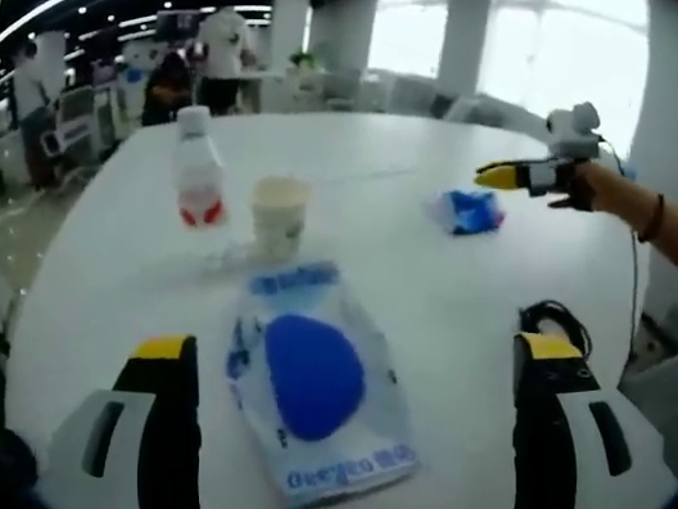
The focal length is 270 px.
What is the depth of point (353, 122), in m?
0.937
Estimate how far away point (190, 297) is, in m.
0.239
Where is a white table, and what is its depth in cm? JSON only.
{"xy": [446, 307], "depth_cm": 27.9}
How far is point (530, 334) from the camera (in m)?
0.090
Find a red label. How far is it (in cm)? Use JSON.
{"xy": [211, 215], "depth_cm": 24.2}
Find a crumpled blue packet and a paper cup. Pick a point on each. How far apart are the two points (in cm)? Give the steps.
Crumpled blue packet: at (469, 211), depth: about 44.5 cm
Paper cup: at (279, 215), depth: about 26.7 cm
Gap across the image: about 27.6 cm
Depth gap = 44.5 - 26.7 = 17.8 cm
Straight-line distance = sqrt(gap across the image^2 + depth gap^2) = sqrt(27.6^2 + 17.8^2) = 32.8 cm
